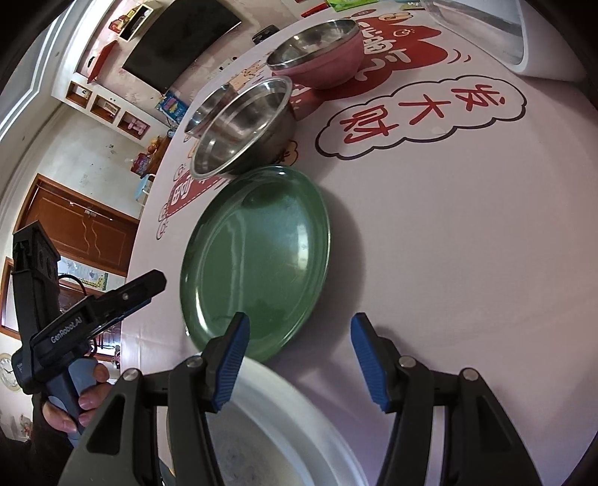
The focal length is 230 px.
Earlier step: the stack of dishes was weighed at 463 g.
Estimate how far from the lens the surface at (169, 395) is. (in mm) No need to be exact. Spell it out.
Fifty-six millimetres
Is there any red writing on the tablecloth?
Yes, the tablecloth has red writing on it.
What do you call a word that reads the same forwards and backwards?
A palindrome
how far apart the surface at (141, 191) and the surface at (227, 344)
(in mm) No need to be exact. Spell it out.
Two thousand five hundred six millimetres
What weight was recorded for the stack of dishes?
The recorded weight was 463 g.
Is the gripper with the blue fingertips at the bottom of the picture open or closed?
The gripper is open.
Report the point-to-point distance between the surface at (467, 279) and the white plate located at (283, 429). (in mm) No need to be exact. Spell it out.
One hundred thirty-nine millimetres
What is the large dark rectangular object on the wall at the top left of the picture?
It is a flat-screen television.
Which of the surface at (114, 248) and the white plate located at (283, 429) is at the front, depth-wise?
The white plate located at (283, 429)
